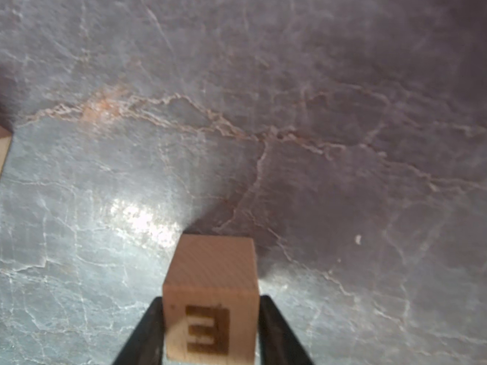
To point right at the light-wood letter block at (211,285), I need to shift 0.0 cm to the right and 2.3 cm up.
